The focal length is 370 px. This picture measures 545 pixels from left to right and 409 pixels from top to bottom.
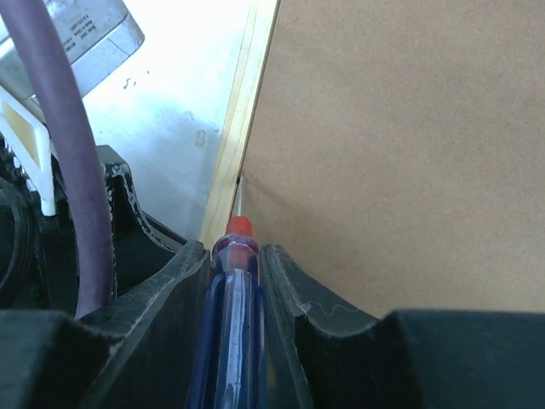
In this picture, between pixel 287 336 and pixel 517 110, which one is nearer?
pixel 287 336

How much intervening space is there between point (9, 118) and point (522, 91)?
246 mm

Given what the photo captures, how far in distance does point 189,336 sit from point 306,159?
151 millimetres

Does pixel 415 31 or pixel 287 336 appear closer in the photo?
pixel 287 336

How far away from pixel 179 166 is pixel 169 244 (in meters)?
0.082

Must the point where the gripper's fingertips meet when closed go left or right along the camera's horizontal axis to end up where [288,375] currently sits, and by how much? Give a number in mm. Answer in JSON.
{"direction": "right", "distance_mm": 20}

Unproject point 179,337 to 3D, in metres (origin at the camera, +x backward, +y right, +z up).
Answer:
(-0.083, -0.022, -0.031)

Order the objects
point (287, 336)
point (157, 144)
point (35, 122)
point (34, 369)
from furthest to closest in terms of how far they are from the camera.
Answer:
point (157, 144) → point (35, 122) → point (287, 336) → point (34, 369)

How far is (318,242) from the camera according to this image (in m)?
0.234

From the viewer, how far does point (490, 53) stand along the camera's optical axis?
0.705 feet

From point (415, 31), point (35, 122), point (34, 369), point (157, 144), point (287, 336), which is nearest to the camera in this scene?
point (34, 369)

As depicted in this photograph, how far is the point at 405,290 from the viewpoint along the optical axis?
0.233 metres

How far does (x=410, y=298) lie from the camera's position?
0.764 feet

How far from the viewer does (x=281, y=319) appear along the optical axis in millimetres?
87

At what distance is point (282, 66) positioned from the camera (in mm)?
225

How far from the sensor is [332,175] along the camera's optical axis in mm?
229

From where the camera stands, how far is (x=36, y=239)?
0.390 feet

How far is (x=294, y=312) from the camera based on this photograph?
7.9cm

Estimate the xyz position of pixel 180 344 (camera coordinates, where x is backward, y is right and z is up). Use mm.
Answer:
(-87, -22, -34)

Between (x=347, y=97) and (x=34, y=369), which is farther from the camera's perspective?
(x=347, y=97)

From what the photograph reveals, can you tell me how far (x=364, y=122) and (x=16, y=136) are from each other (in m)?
0.180

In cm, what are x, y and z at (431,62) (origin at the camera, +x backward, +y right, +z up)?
(-21.8, 9.0, 8.1)

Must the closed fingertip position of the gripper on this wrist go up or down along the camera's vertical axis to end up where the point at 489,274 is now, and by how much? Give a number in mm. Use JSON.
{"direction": "down", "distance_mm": 23}

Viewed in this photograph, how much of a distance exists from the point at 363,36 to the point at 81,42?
168 mm

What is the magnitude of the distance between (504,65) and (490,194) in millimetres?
72

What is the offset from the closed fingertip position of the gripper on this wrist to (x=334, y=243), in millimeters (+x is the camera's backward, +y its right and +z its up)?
(-85, 54, -6)

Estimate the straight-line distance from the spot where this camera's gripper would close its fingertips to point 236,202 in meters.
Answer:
0.091
